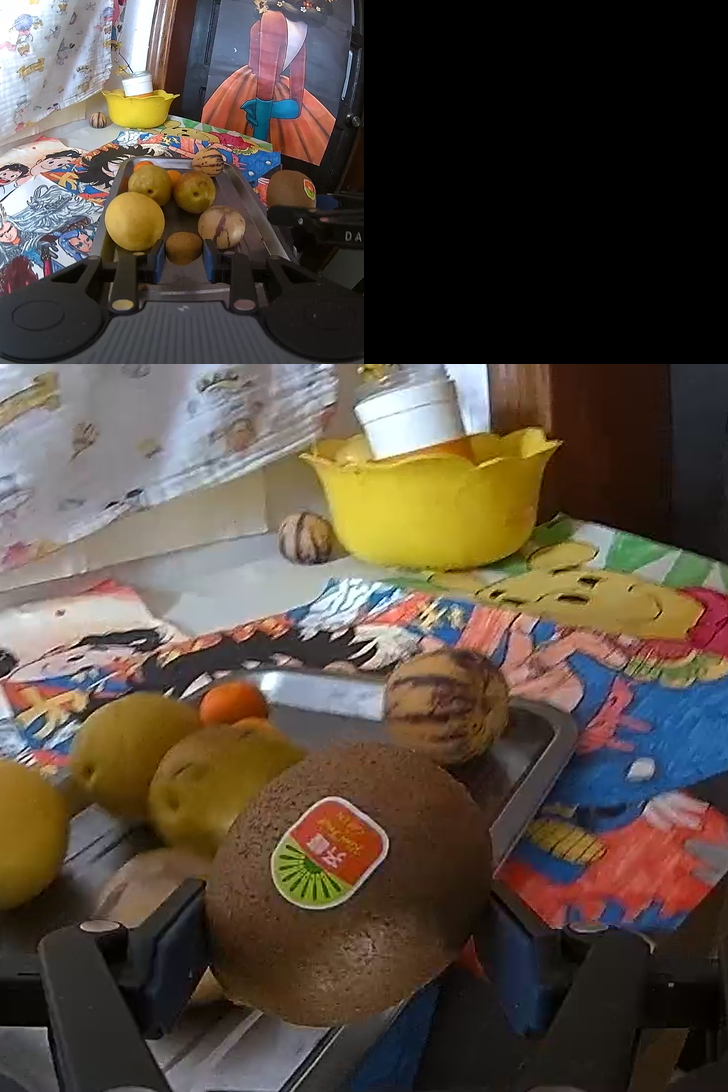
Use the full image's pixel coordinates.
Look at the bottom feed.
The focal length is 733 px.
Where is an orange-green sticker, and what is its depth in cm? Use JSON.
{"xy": [331, 854], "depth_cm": 11.6}
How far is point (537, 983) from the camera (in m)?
0.093
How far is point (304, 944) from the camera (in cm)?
11.2
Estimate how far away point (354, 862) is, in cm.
11.5
